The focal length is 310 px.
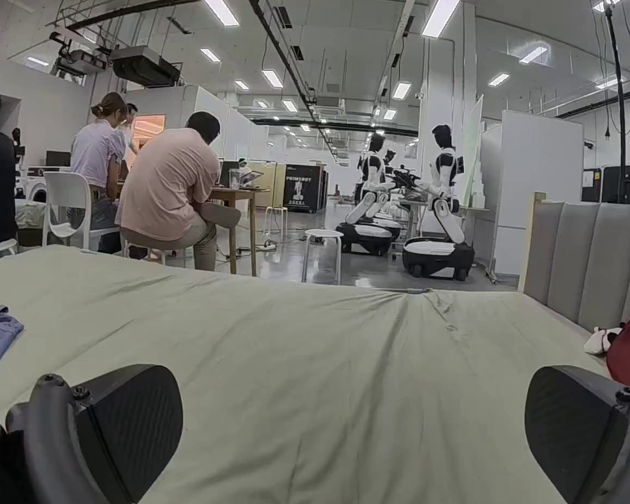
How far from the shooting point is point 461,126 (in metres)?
5.108

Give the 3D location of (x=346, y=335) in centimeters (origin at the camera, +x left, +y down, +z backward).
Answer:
(-6.6, 18.6, -66.7)

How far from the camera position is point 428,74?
5085mm

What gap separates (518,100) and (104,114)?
8.000 metres

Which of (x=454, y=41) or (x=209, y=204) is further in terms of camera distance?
(x=454, y=41)

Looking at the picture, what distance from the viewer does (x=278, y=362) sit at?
545mm

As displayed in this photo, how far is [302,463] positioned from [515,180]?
3.133 metres

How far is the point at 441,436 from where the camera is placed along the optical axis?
35.6 centimetres

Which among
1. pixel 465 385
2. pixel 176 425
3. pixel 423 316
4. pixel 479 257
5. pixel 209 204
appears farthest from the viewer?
pixel 479 257

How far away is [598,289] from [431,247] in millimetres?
2311

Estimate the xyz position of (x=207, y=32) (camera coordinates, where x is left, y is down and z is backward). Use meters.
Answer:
(2.780, -5.129, -5.909)

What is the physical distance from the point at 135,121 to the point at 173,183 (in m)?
6.774

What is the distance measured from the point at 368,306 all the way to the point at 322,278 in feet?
6.531

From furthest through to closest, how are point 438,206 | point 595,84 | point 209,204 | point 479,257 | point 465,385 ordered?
point 595,84 → point 479,257 → point 438,206 → point 209,204 → point 465,385

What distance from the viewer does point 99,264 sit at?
0.958 metres

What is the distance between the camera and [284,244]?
4234 mm

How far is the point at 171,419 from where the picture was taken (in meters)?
0.097

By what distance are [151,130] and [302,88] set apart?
408.7 centimetres

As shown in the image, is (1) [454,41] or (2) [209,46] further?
(2) [209,46]

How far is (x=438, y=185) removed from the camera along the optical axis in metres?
2.702

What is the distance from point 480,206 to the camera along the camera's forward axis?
3.124 metres

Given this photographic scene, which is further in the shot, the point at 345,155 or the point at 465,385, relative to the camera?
the point at 345,155

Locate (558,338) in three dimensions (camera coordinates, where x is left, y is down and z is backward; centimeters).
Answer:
(-59.0, 23.7, -58.9)
